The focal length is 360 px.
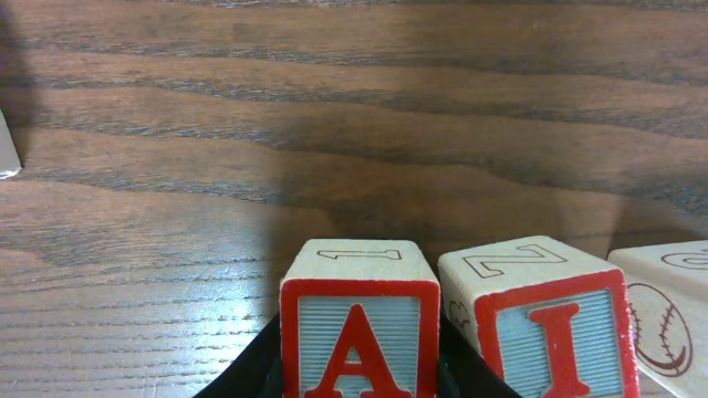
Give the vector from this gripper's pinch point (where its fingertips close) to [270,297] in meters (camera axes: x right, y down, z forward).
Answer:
(-0.023, -0.007, 0.004)

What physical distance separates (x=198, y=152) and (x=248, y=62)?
0.027 m

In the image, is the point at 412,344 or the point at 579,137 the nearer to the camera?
the point at 412,344

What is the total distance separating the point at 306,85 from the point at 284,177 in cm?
2.5

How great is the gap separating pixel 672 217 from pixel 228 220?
4.73 inches

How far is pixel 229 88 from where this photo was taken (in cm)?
9.3

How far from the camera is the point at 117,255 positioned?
3.84 inches

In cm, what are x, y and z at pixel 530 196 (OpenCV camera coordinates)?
(4.7, -0.1, 9.6)

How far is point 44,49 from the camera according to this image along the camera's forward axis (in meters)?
0.092

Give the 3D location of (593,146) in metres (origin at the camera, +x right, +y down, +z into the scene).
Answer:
(0.063, -0.014, 0.095)

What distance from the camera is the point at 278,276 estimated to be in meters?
0.098

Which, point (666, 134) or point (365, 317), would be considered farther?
point (666, 134)

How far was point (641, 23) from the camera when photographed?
0.299 feet

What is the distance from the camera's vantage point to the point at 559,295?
0.218 ft

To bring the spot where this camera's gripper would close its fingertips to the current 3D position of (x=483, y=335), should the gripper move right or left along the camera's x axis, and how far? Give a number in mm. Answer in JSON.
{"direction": "right", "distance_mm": 25}

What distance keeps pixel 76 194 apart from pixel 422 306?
9.5 centimetres

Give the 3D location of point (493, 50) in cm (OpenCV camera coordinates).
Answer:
(3.5, -3.9, 9.2)

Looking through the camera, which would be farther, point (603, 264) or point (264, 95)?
point (264, 95)

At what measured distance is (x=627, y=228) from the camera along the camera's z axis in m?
0.097

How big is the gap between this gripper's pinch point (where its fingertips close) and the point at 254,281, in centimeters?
2.9

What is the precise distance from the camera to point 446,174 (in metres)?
0.095

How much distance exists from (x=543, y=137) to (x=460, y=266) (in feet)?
0.140

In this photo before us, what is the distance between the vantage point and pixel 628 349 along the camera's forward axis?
6.7cm

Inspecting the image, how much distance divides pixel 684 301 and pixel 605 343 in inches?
0.88
